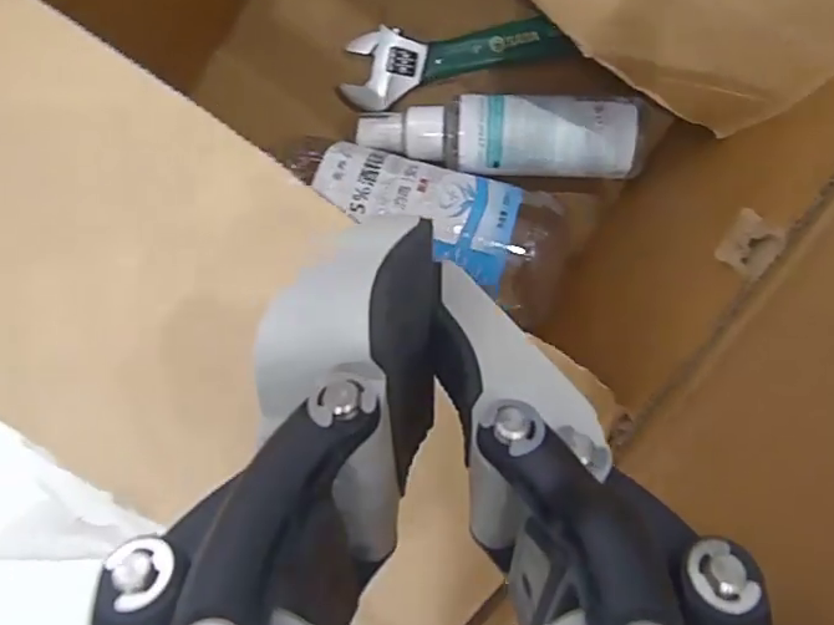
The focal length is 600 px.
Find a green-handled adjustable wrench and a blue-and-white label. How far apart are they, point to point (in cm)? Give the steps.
Green-handled adjustable wrench: pixel (402, 61), depth ≈ 30.8 cm
Blue-and-white label: pixel (474, 212), depth ≈ 26.5 cm
Offset in the image plane ≈ 9.0 cm
Depth offset = 30.8 − 26.5 = 4.3 cm
Distance = √(offset in the image plane² + depth offset²) = √(9.0² + 4.3²) = 10.0 cm
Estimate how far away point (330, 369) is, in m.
0.093
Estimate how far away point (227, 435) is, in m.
0.178
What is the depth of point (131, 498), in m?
0.184
